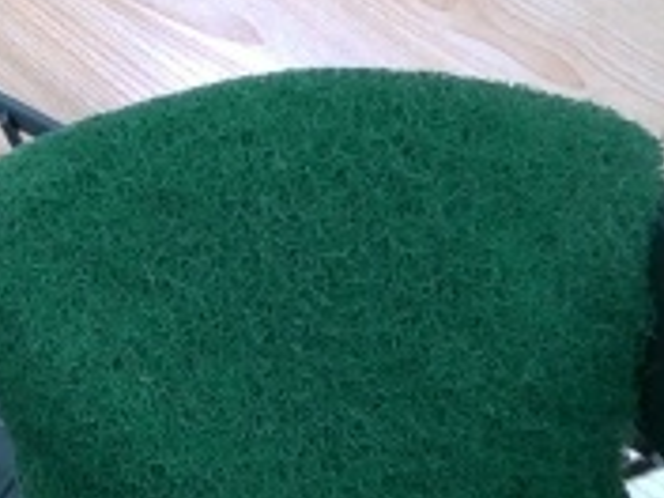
How far apart are pixel (386, 424) and pixel (499, 265) in real space, point to point? In mm, please. Leave out the unit.
=> 19
Find the depth of pixel (499, 265). In mm, please. Leave out the unit.
=> 84
please estimate depth for pixel (386, 424)
In mm, please. Leave out the unit.
=> 80
Can you tell how far pixel (518, 439) is from the camera? In mm, please. Leave out the unit.
=> 82
Tell me how far into the scene pixel (205, 77) sits, measured from the camera. In mm, please. Leave out the unit.
=> 281
Estimate the camera's range to pixel (605, 265). In mm, please. Leave out the unit.
=> 86
What's the range from the camera to pixel (265, 182)? In mm, please. Leave out the unit.
=> 82
Pixel (375, 352) is how far from the camera? In mm, please. Leave out the unit.
=> 80
